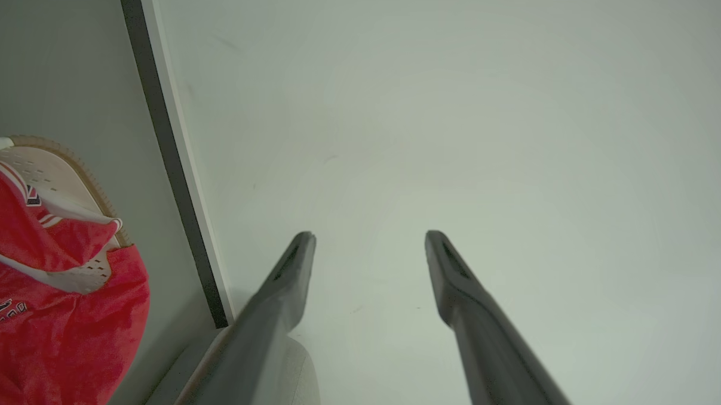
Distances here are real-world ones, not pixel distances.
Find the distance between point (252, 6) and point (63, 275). 50.2 cm
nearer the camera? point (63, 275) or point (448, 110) point (63, 275)
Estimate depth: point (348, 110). 57.1 cm
